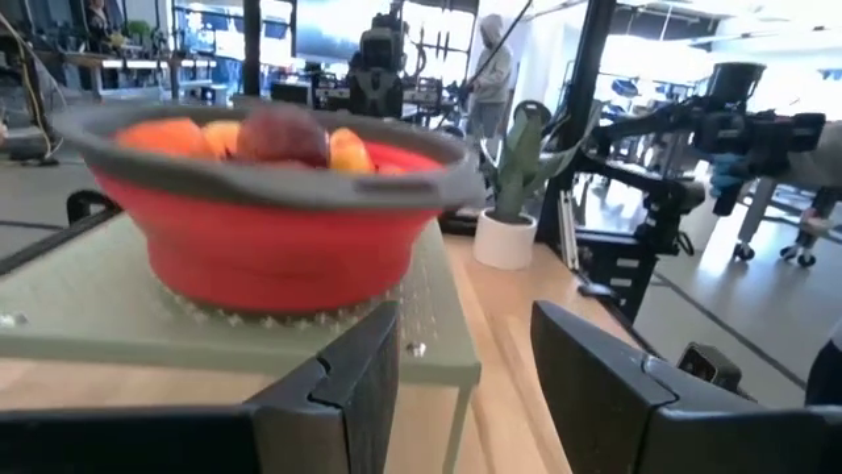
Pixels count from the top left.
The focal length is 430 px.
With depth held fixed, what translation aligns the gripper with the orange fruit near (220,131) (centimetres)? left: 13 centimetres and up: 3 centimetres
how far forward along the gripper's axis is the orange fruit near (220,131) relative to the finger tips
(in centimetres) ~15 centimetres
